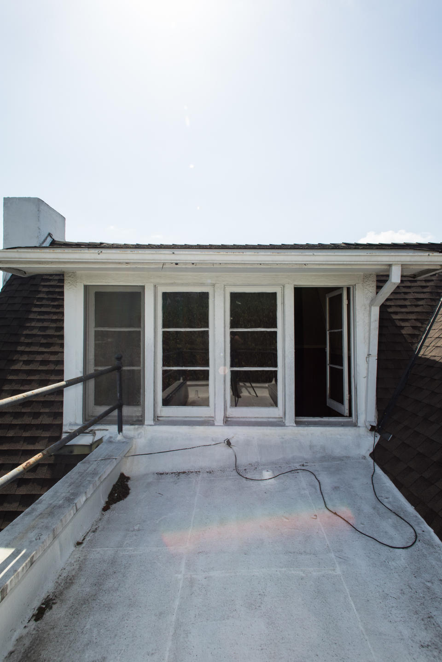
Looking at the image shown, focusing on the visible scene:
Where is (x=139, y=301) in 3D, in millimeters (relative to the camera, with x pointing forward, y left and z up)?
(3646, 859, 312)

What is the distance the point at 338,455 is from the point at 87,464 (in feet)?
7.73

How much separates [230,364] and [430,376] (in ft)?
6.26

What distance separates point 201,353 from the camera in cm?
361

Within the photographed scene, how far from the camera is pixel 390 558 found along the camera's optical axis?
6.94ft

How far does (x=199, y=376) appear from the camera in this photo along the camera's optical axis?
361 cm

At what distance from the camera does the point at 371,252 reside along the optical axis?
3.04 m

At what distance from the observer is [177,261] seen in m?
3.03

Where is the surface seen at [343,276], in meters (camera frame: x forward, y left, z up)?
(3.60, -1.27, 0.57)

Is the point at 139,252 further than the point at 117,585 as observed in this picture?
Yes

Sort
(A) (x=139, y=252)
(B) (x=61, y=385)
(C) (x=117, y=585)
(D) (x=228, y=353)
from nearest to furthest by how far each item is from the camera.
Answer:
1. (C) (x=117, y=585)
2. (B) (x=61, y=385)
3. (A) (x=139, y=252)
4. (D) (x=228, y=353)

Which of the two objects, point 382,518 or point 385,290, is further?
point 385,290

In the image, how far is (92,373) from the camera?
119 inches

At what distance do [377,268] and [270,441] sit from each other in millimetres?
1961

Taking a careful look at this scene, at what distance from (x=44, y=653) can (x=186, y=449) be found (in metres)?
1.98

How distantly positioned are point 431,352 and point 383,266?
109 cm

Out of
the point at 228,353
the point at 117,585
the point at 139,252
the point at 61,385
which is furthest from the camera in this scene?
the point at 228,353

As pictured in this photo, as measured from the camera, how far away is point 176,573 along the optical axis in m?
2.03

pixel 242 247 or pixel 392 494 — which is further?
pixel 242 247

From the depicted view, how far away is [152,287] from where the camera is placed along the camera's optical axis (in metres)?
3.58

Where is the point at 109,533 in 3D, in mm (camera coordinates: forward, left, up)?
(2406, 771, -1409)

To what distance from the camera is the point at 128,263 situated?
312 cm

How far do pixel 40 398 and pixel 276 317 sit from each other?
107 inches
